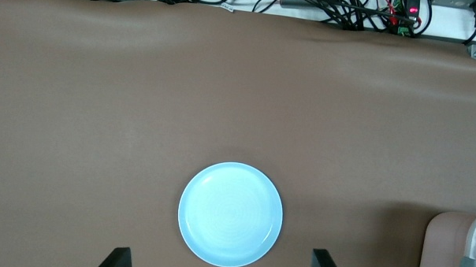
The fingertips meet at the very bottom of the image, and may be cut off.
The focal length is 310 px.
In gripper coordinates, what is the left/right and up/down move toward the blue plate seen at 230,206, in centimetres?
left by 0.9 centimetres, then down by 7.4 centimetres

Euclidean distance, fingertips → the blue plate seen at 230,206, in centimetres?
39.6 centimetres

